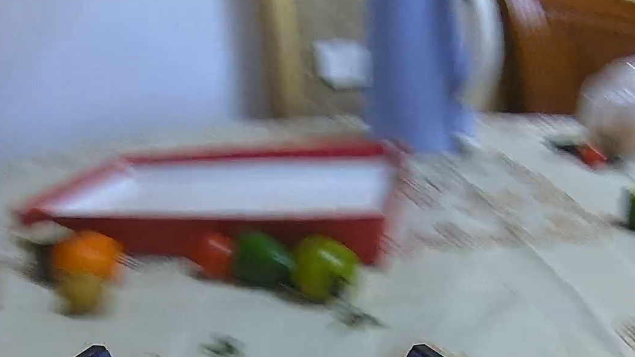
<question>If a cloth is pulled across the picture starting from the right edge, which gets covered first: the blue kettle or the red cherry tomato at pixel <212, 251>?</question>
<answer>the blue kettle</answer>
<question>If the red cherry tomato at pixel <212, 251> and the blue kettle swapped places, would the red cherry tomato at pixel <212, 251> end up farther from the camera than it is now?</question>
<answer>yes</answer>
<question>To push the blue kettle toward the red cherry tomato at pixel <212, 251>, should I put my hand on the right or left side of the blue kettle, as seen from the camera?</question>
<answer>right</answer>
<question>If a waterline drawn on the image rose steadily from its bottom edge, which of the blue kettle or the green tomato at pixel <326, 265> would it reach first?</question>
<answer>the green tomato</answer>
